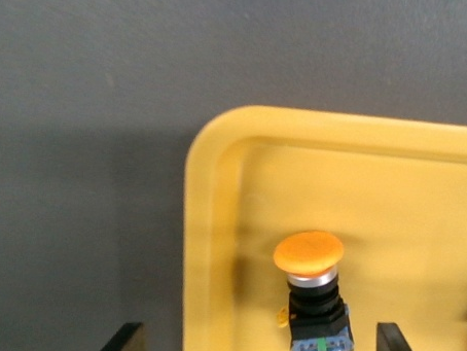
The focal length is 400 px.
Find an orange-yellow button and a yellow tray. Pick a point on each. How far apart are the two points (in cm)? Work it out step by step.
Orange-yellow button: at (310, 252), depth ~ 21.5 cm
Yellow tray: at (426, 201), depth ~ 23.1 cm
Offset in the image plane ~ 7.4 cm
Depth offset = 23.1 - 21.5 = 1.6 cm
Straight-line distance = sqrt(offset in the image plane**2 + depth offset**2) = sqrt(7.4**2 + 1.6**2) = 7.6 cm
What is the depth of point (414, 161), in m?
0.225
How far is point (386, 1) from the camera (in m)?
0.203
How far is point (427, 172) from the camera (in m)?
0.226
